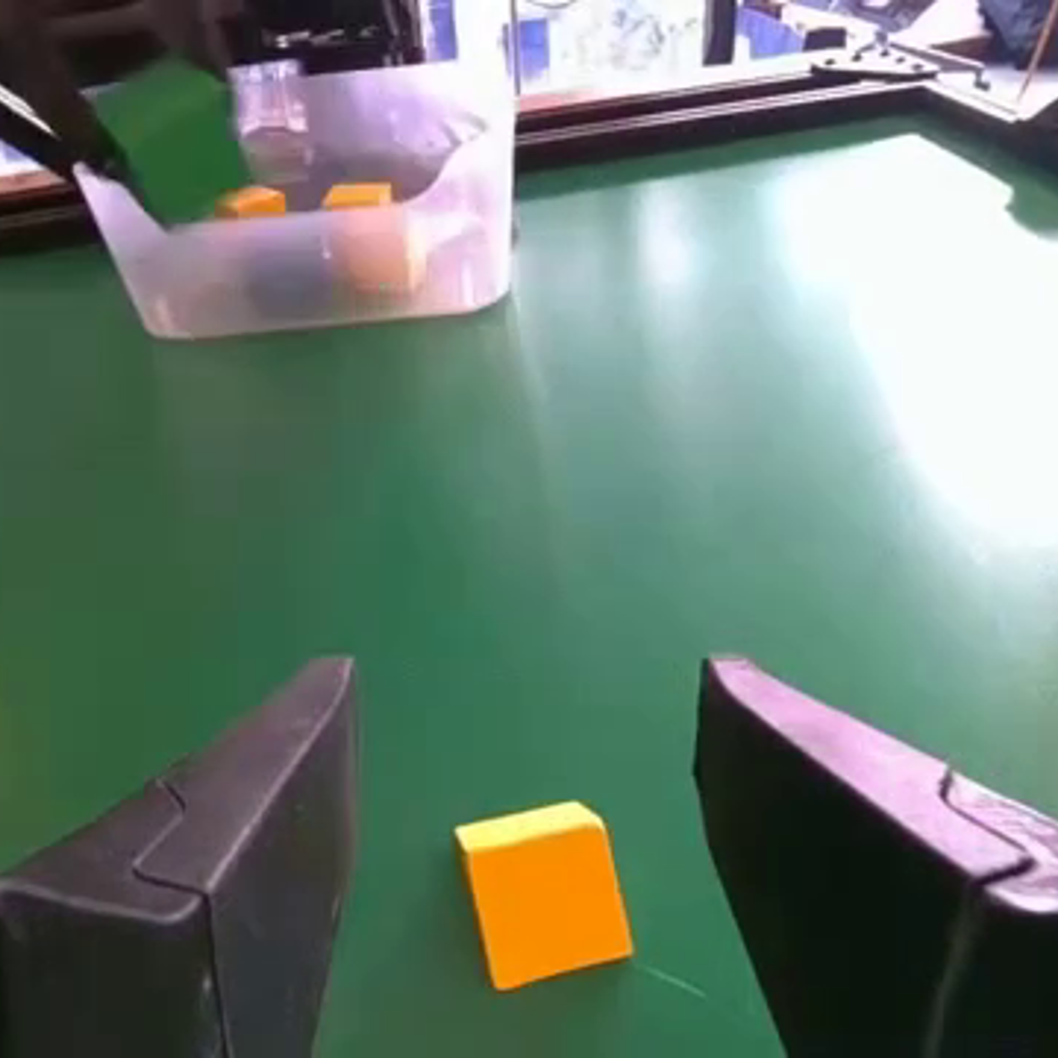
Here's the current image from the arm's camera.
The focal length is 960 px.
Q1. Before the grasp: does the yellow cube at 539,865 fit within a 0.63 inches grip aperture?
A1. No

